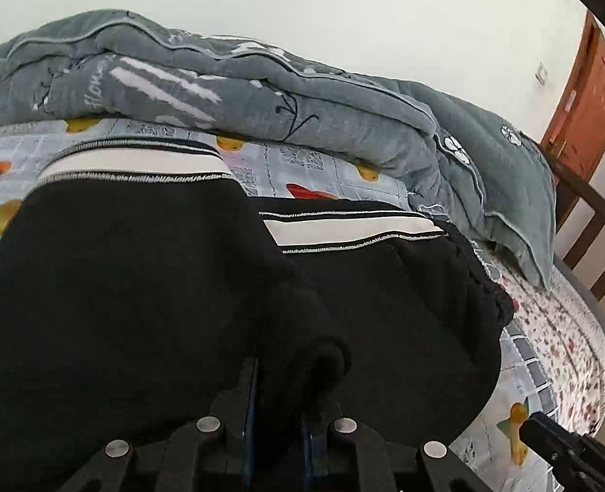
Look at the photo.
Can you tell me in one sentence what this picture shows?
A gripper is at a black garment with white stripes lying on a patterned sheet, with a rumpled grey quilt behind it and a reddish-brown door in the background.
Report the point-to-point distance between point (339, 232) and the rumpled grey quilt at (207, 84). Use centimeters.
Looks like 29.4 cm.
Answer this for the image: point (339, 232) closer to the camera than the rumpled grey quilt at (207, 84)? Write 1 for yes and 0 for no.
1
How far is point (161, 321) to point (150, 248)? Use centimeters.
approx 4.6 cm
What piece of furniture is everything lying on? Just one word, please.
Bed
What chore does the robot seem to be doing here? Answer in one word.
Folding
